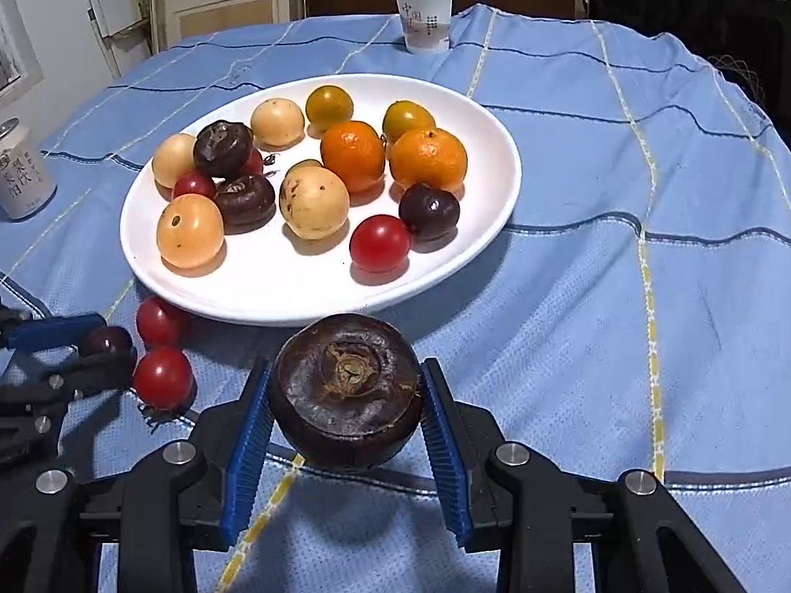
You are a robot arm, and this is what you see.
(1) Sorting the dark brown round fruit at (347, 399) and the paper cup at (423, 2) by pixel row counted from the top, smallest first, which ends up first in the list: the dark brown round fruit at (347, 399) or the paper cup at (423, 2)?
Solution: the paper cup
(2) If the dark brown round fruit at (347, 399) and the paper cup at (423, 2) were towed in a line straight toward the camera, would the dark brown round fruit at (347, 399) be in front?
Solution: yes
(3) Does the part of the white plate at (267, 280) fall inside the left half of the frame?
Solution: yes
